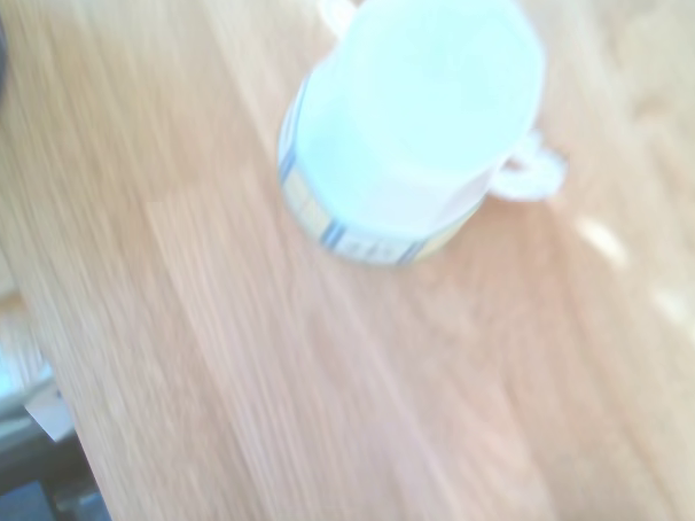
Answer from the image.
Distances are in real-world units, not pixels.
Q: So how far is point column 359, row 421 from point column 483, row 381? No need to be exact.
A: Best guess: 5 centimetres.
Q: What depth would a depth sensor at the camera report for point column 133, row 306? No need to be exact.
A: Looks like 23 centimetres.
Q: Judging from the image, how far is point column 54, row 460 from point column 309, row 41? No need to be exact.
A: I get 20 centimetres.
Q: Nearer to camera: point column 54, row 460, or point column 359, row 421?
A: That's point column 359, row 421.
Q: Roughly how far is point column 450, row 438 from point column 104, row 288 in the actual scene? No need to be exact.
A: Close to 13 centimetres.
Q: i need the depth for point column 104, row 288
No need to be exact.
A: That's 23 centimetres.
